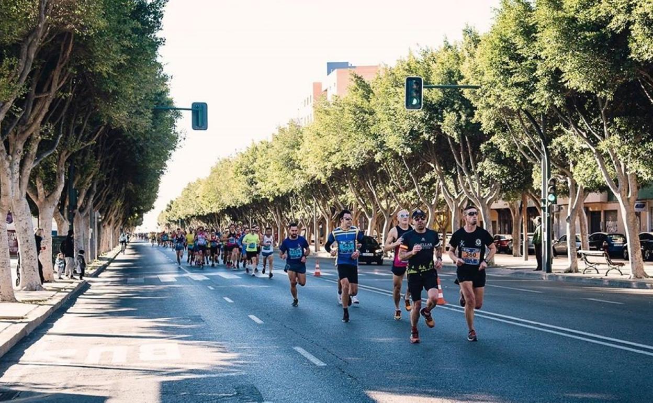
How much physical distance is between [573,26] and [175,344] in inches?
609

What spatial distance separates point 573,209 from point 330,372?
25.6 metres

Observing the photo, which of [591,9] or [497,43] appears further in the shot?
[497,43]

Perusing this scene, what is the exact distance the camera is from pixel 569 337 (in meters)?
12.3

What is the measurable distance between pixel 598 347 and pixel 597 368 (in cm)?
182

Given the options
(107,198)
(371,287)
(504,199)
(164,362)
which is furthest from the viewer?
(107,198)

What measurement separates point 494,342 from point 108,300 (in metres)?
12.5

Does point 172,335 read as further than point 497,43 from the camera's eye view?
No

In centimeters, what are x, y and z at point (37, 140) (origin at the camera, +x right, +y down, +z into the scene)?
(-751, -160, 2283)

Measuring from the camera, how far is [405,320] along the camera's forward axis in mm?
14930

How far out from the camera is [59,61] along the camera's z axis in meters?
20.2

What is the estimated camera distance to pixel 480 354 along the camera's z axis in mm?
10727

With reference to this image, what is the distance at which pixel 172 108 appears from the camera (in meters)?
24.6

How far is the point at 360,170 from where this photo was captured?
53.6 m

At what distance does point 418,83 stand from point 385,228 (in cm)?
3183

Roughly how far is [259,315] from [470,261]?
580 centimetres

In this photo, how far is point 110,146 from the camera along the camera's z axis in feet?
123

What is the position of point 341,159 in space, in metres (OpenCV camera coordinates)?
(0.90, -2.42, 51.16)

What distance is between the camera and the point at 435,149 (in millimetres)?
40812

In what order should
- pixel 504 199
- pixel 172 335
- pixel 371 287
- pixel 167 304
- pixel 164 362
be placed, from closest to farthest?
pixel 164 362 < pixel 172 335 < pixel 167 304 < pixel 371 287 < pixel 504 199

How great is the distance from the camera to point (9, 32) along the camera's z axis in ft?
57.2

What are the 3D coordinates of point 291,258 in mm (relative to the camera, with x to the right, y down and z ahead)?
(-697, 1147, 17594)

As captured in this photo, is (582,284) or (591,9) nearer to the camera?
(591,9)
